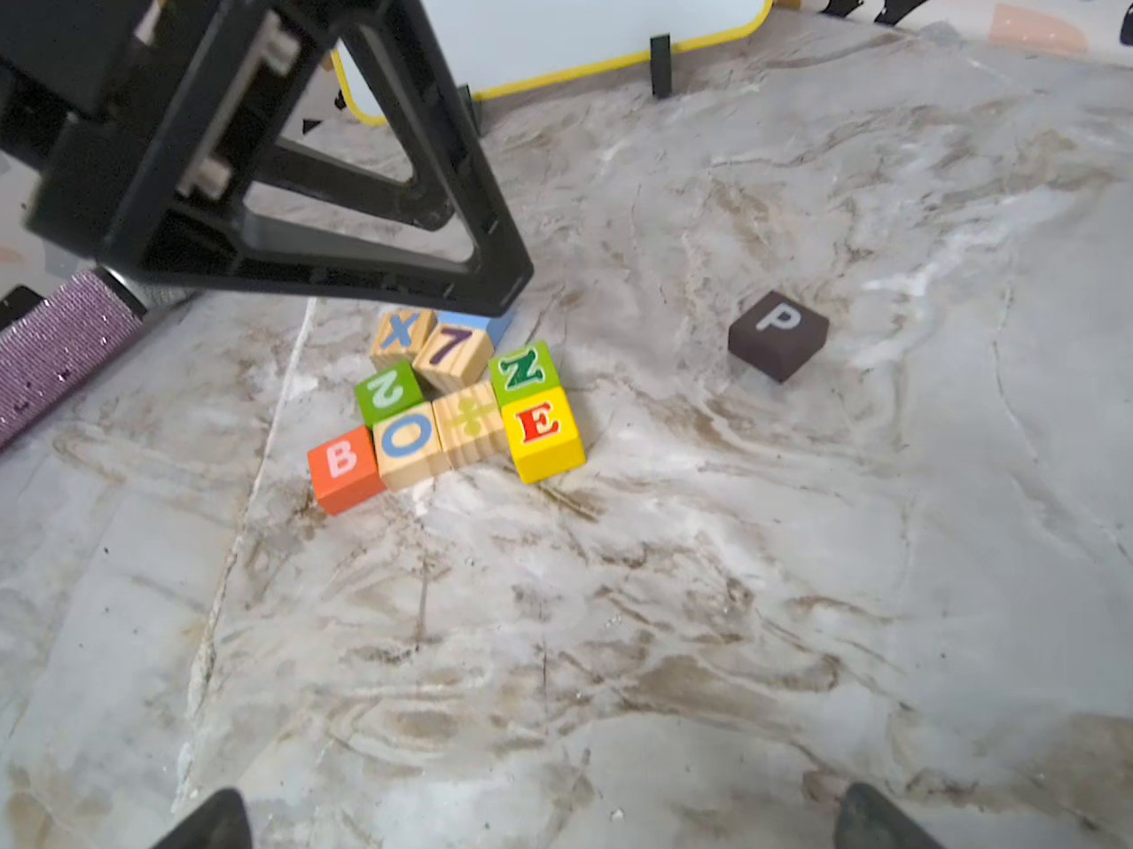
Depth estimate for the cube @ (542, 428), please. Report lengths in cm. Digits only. 24.7
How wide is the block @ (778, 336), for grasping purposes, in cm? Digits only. 3.3
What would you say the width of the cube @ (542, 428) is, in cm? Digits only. 2.9
